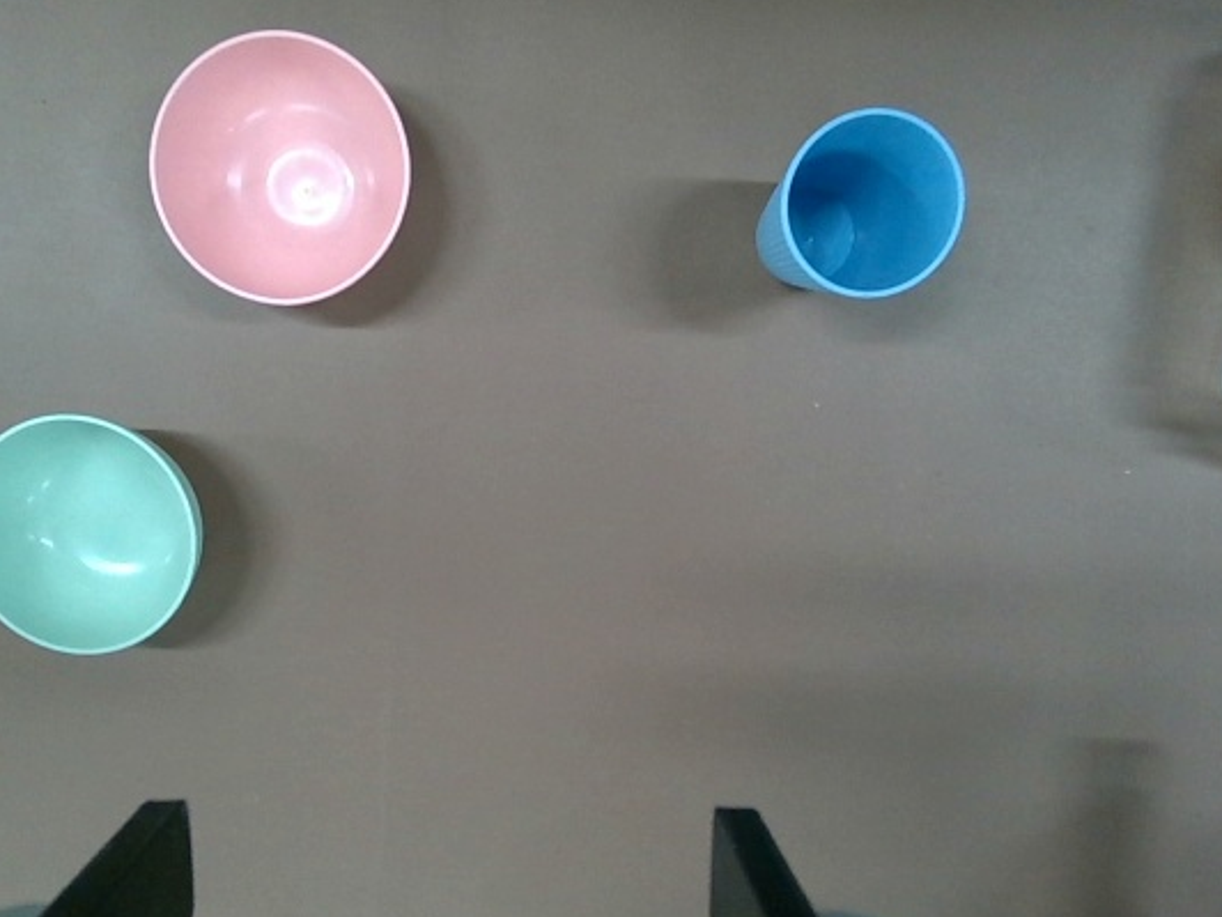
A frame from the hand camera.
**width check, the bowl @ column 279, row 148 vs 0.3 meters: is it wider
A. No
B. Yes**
A. No

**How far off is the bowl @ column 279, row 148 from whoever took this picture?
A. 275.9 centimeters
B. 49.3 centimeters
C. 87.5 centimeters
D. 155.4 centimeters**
B. 49.3 centimeters

